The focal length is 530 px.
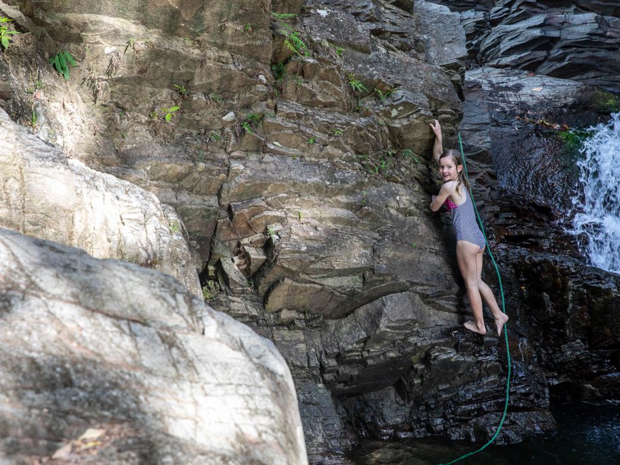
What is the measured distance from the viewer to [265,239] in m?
5.29

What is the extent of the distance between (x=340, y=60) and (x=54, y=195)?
417 centimetres

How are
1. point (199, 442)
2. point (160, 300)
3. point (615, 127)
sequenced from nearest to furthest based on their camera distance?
point (199, 442) < point (160, 300) < point (615, 127)

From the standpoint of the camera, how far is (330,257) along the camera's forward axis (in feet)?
17.5

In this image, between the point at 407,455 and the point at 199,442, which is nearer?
the point at 199,442

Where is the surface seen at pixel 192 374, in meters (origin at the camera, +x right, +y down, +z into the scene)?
(-0.52, 0.63, 2.35)

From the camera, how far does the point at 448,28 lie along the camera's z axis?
27.3 ft

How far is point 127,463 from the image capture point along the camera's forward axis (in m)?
1.88

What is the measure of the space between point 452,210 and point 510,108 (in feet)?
13.3

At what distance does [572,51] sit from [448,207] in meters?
6.28

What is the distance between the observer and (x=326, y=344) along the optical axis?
528 centimetres

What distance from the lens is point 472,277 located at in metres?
5.68

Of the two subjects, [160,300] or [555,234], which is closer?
[160,300]

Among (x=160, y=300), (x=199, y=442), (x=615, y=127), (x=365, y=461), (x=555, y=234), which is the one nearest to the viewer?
(x=199, y=442)

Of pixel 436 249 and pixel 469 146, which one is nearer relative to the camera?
pixel 436 249

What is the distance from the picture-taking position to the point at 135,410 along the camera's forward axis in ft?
6.79

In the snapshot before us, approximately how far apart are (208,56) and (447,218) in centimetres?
334

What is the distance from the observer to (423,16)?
851 cm

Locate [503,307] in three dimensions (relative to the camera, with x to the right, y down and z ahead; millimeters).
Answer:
(2191, 849, 6007)

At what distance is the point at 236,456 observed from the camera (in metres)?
2.12

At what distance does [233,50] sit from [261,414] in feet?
14.9

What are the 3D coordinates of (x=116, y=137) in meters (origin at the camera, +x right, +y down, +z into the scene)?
(-1.87, -0.92, 5.15)

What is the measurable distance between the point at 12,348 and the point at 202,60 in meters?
4.27
